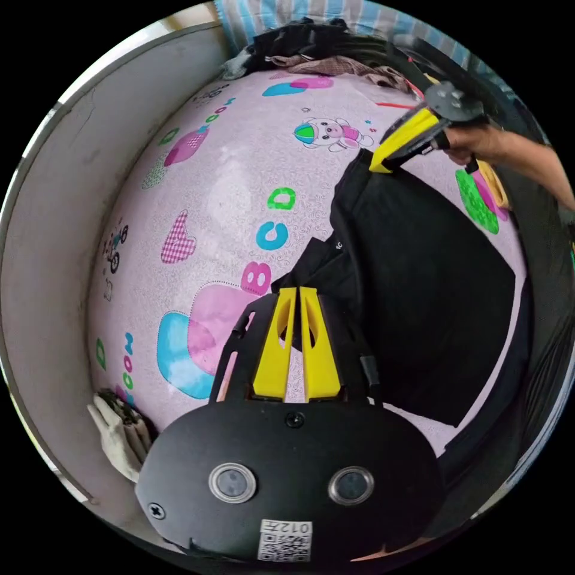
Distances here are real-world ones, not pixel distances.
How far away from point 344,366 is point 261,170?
0.974 feet

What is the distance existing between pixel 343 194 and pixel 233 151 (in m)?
0.24

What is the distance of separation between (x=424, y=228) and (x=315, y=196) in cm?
16.1

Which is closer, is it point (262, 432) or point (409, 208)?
point (262, 432)

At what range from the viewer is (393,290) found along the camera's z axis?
17.8cm

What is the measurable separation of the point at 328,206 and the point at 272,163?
129 mm

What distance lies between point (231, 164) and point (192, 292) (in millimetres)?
239

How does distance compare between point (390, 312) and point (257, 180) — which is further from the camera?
point (257, 180)

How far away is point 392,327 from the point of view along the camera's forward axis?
0.579 feet

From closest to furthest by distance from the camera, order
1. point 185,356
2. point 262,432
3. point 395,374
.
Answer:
point 262,432 → point 395,374 → point 185,356

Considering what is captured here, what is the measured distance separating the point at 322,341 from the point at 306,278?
119 mm

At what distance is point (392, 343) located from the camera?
0.575ft

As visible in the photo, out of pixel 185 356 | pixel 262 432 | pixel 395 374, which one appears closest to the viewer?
pixel 262 432

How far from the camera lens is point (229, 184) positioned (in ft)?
0.80

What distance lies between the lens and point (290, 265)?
213mm

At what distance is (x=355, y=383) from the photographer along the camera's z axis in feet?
0.20

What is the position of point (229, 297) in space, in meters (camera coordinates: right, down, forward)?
(-0.083, 0.007, 0.222)

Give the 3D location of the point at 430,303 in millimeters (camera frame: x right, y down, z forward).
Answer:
(178, 14, 168)

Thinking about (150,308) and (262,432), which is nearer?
(262,432)

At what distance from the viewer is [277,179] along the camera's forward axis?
9.00 inches

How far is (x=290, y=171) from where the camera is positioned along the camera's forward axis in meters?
0.23

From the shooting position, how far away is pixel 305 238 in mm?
214

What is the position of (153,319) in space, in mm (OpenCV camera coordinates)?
(-246, 49, 244)
